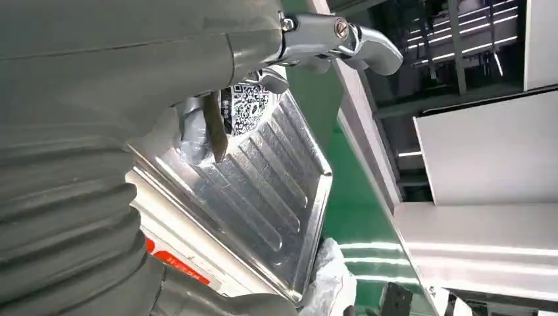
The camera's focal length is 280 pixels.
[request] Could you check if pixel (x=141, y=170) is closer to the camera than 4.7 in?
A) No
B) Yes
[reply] A)
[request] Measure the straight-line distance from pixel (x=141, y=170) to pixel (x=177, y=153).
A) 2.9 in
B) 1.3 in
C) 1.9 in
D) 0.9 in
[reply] B)
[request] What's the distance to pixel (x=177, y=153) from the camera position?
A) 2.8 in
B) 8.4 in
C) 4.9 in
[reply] B)
